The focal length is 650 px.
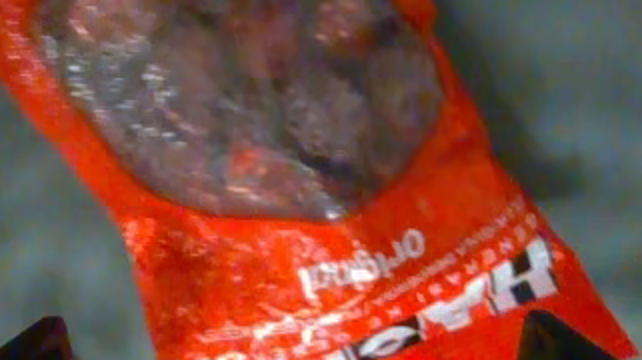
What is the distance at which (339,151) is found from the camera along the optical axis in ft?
0.49

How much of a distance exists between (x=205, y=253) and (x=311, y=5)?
0.07m

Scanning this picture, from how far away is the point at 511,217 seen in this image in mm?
159

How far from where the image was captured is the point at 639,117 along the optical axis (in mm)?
172

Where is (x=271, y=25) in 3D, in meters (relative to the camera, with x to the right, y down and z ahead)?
(-0.012, -0.036, 0.146)

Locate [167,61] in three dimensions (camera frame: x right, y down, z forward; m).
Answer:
(-0.035, -0.027, 0.143)

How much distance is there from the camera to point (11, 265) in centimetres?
18.7

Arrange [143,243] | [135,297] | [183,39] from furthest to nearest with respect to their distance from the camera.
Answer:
[135,297] > [143,243] > [183,39]

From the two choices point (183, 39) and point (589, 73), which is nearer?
point (183, 39)

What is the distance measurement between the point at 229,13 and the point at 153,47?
1.9 centimetres

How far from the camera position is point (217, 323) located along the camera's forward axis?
16.2 centimetres

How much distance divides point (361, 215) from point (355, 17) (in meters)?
0.05

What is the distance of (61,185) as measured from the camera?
0.591 feet

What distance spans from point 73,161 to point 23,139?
3.1cm

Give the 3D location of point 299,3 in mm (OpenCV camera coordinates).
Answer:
(-5, -41, 147)

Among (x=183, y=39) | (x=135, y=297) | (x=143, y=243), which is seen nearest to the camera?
(x=183, y=39)

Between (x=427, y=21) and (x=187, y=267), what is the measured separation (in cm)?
8.6

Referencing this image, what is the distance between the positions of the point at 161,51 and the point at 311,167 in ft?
0.14

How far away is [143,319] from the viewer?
7.50 inches

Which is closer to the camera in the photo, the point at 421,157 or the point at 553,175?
the point at 421,157

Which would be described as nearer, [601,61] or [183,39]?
[183,39]

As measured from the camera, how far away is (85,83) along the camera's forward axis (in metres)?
0.15

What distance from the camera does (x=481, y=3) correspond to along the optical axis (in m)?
0.17
